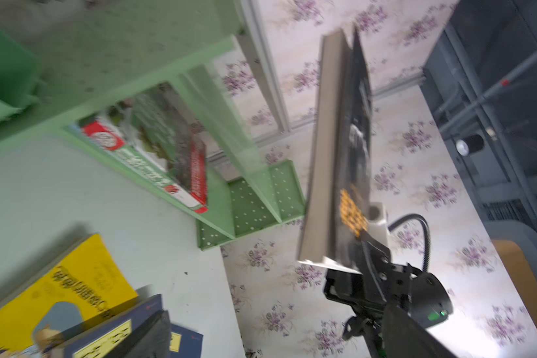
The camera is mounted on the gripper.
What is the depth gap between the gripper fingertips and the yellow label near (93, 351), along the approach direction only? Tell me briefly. Roughly 114 mm.
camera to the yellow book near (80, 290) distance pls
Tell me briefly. About 320 mm from the camera.
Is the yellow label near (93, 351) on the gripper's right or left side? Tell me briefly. Should be left.
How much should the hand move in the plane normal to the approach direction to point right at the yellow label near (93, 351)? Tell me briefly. You'd move 253 mm left and 229 mm down.
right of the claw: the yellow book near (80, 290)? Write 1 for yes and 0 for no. 0
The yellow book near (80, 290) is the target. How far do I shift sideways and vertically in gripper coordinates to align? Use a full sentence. It's 288 mm left and 175 mm down in the gripper's frame.
